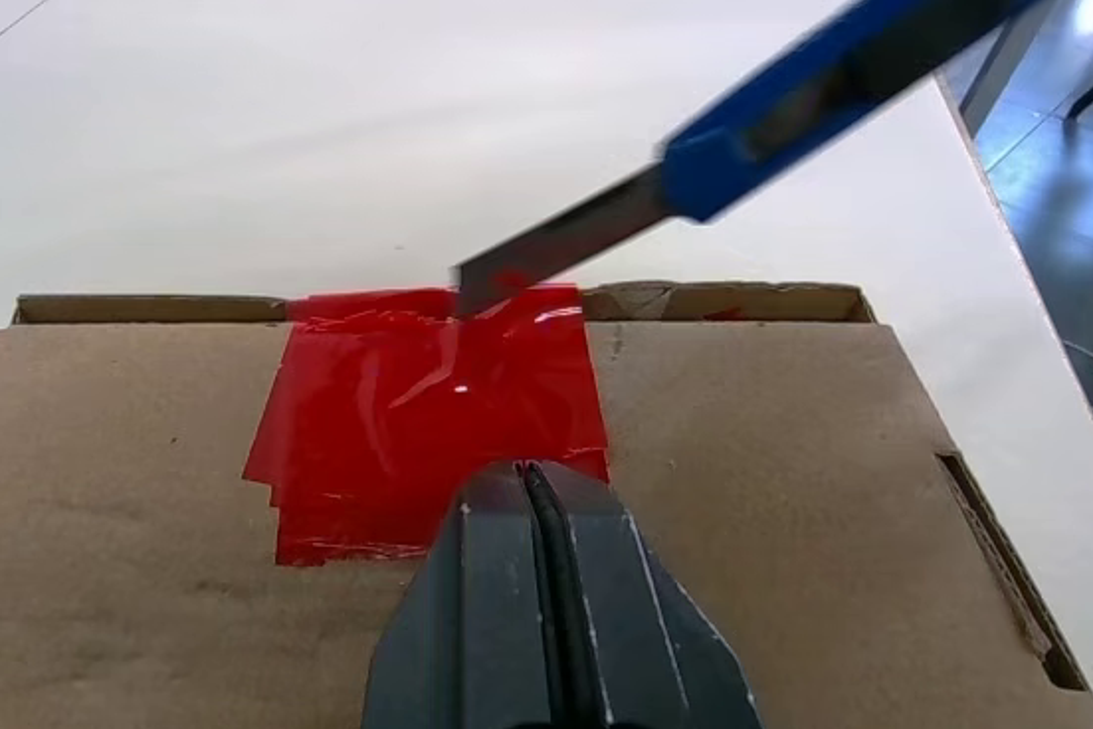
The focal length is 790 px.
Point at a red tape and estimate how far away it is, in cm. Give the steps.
Pixel: (430, 430)
Edge pixels: (256, 437), (596, 400)
Apparent size = √((596 - 256)² + (437 - 400)²) = 342 px
Real size ≈ 4.9 cm
Distance = focal length · real size / apparent size = 790 · 4.9 / 342 = 11.3 cm
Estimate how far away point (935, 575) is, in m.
0.098
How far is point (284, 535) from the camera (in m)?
0.101
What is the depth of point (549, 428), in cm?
10.9
